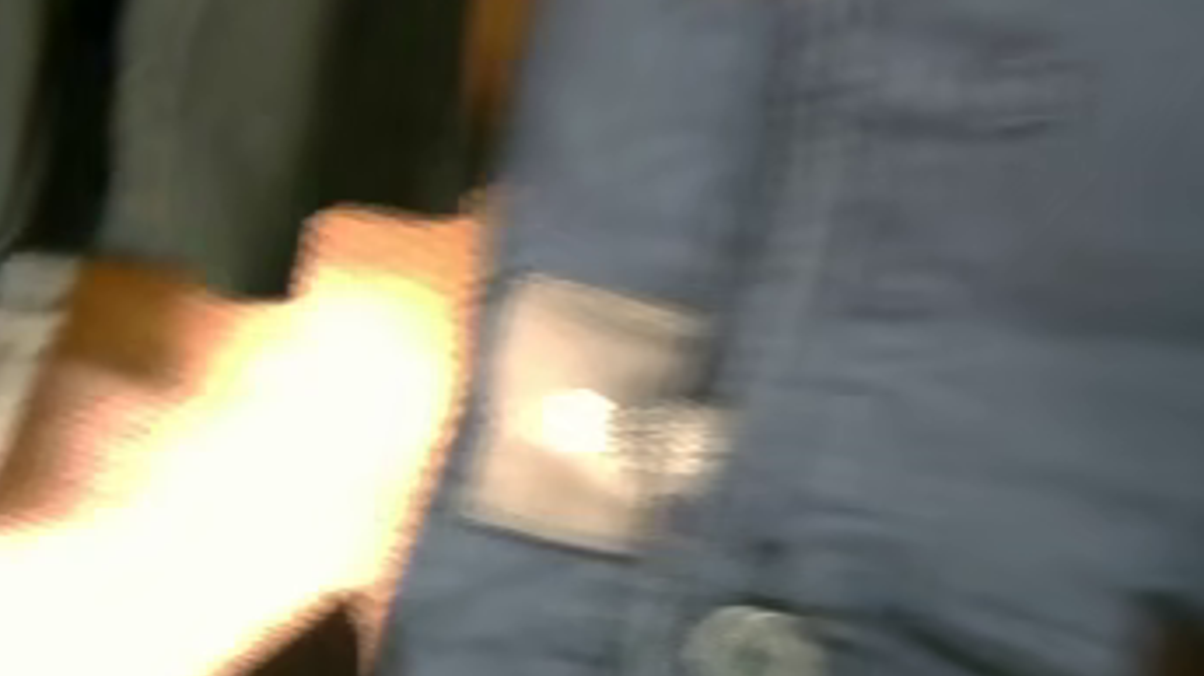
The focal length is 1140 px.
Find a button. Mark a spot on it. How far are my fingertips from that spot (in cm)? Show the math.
Where the fingertips would meet: pixel (758, 647), depth: about 9.5 cm
Button: pixel (754, 649), depth: about 19.4 cm
Forward = object depth - fingertip depth = 19.4 - 9.5 = 9.9 cm
Right of the fingertips: about -0.2 cm
Down from the fingertips: about 3.5 cm
Total distance = sqrt(forward^2 + right^2 + down^2) = sqrt(9.9^2 + (-0.2)^2 + 3.5^2) = 10.5 cm
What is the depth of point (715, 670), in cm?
19.4
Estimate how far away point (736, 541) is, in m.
0.192
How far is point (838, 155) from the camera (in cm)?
18.4
